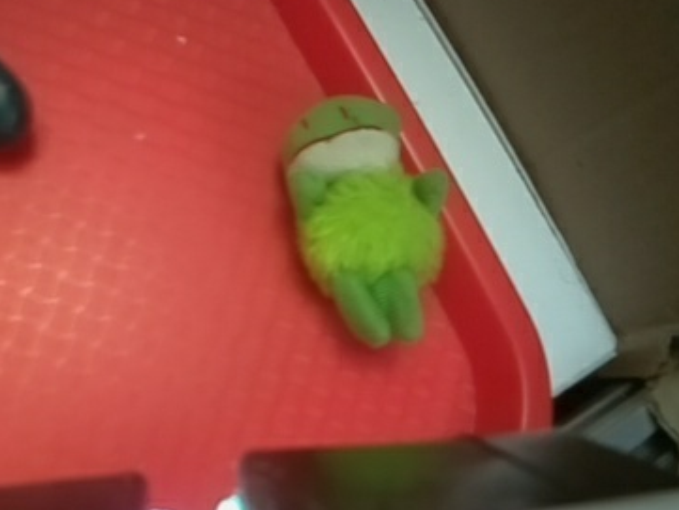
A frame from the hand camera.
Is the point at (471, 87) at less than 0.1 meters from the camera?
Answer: no
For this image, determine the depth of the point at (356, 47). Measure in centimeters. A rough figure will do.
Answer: Estimated at 21 centimeters.
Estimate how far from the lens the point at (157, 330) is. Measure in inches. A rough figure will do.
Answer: I'd estimate 7 inches.
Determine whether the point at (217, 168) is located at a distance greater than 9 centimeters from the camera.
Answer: yes
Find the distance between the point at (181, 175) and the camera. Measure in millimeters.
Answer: It's 194 millimeters away.
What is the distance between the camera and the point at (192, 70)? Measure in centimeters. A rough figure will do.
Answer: About 20 centimeters.
